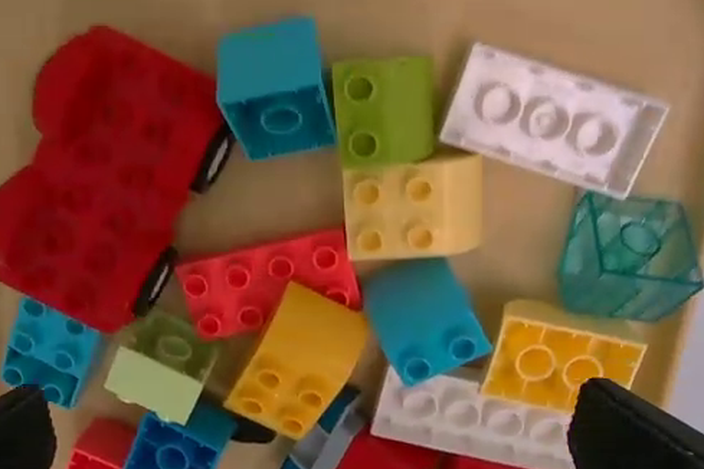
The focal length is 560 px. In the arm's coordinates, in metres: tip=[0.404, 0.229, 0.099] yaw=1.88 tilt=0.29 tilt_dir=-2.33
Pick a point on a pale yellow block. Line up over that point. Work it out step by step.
Pale yellow block: at (413, 207)
Spot straight below the gripper: (353, 256)
Offset right in the image: about 0.019 m
Offset up in the image: about 0.017 m
Image right, in the arm's axes = (cos(yaw), sin(yaw)) = (cos(1.88), sin(1.88)) = (-0.304, 0.953)
Image up, in the arm's axes = (-sin(yaw), cos(yaw)) = (-0.953, -0.304)
Move = offset right * image right + offset up * image up = 0.019 * (-0.304, 0.953) + 0.017 * (-0.953, -0.304) = (-0.022, 0.013) m
Target = tip + move = (0.404, 0.229) + (-0.022, 0.013) = (0.382, 0.242) m
Distance to move = sqrt((-0.022)^2 + 0.013^2) = 0.026 m
Lined up to begin with (within 0.02 m)? 0.026 >= 0.02, so no
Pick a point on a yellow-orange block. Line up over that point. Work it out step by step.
Yellow-orange block: at (300, 356)
Spot straight below the gripper: (353, 256)
Offset right in the image: about -0.017 m
Offset up in the image: about -0.033 m
Image right, in the arm's axes = (cos(yaw), sin(yaw)) = (cos(1.88), sin(1.88)) = (-0.304, 0.953)
Image up, in the arm's axes = (-sin(yaw), cos(yaw)) = (-0.953, -0.304)
Move = offset right * image right + offset up * image up = -0.017 * (-0.304, 0.953) + (-0.033) * (-0.953, -0.304) = (0.037, -0.006) m
Target = tip + move = (0.404, 0.229) + (0.037, -0.006) = (0.441, 0.223) m
Distance to move = sqrt(0.037^2 + (-0.006)^2) = 0.037 m
Lined up to begin with (within 0.02 m)? 0.037 >= 0.02, so no
